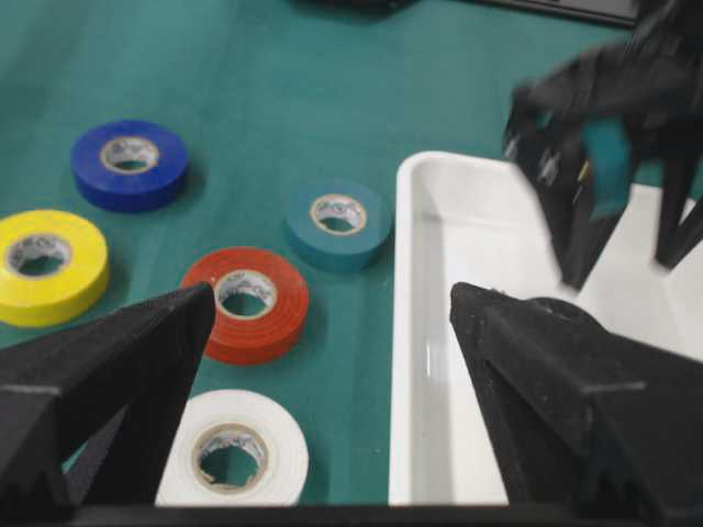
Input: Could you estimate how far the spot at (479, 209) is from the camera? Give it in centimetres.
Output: Roughly 49.2 cm from the viewpoint.
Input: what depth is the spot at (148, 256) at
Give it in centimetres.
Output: Around 42.9 cm.
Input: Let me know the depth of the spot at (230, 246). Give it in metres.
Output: Depth: 0.444 m.
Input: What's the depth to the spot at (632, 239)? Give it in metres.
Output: About 0.504 m.
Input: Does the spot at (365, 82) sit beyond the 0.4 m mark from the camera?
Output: Yes.
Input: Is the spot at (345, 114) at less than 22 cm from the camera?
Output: No.
